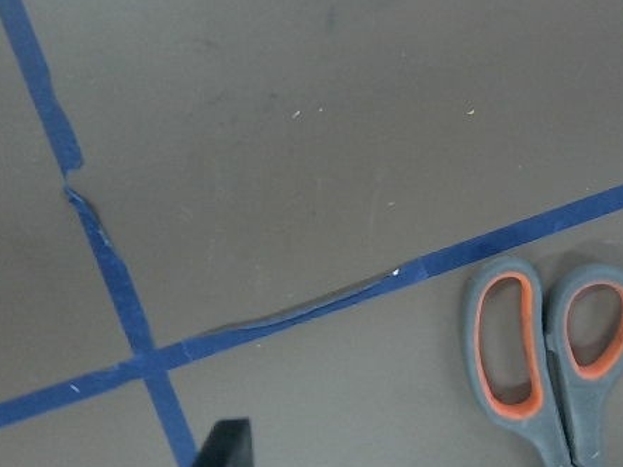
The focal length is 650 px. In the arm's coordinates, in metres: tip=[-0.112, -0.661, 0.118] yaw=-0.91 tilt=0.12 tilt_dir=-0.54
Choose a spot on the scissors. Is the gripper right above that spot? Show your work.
Scissors: at (557, 373)
Going straight down, the gripper lands at: (398, 313)
Gap right in the image ≈ 0.066 m
Gap up in the image ≈ -0.027 m
Image right, in the arm's axes = (cos(yaw), sin(yaw)) = (cos(-0.91), sin(-0.91)) = (0.614, -0.790)
Image up, in the arm's axes = (-sin(yaw), cos(yaw)) = (0.790, 0.614)
Move = gap right · image right + gap up · image up = 0.066 · (0.614, -0.790) + (-0.027) · (0.790, 0.614) = (0.019, -0.069) m
Target = tip + move = (-0.112, -0.661) + (0.019, -0.069) = (-0.093, -0.730) m
Distance to move = √(0.019² + (-0.069)²) = 0.072 m
Lined up (within 0.02 m)? 0.072 ≥ 0.02, so no
